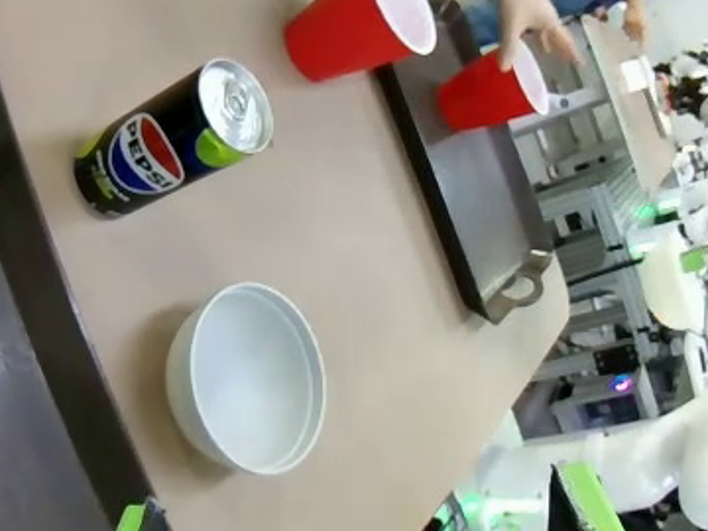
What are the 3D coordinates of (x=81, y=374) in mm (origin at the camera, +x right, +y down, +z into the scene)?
(-139, 57, 345)

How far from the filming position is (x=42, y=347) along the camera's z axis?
34.5 cm

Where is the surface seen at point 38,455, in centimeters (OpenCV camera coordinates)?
(-16.2, 10.0, 33.6)

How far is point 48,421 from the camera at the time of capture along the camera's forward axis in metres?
0.345

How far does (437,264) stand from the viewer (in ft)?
2.514

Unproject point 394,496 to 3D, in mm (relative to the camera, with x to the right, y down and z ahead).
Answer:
(37, 201, 599)

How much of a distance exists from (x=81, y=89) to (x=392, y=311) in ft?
1.177

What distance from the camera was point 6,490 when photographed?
1.029ft

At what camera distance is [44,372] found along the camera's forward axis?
0.348 m

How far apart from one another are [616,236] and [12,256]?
2421mm

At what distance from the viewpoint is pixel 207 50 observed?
53.1cm

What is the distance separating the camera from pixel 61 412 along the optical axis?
35.2 cm

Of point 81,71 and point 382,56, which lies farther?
point 382,56

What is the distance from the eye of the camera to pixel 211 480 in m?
0.428

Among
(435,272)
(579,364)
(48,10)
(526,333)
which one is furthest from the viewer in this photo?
(579,364)

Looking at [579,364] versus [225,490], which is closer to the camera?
[225,490]

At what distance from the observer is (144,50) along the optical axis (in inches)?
18.50

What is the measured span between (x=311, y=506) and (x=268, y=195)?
23.9cm

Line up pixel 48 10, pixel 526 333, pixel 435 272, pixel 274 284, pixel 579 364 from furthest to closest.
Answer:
1. pixel 579 364
2. pixel 526 333
3. pixel 435 272
4. pixel 274 284
5. pixel 48 10

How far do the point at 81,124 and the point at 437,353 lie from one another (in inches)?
17.35

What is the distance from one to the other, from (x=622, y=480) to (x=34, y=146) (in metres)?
0.812

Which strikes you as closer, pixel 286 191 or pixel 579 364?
pixel 286 191

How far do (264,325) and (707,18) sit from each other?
14.993 ft
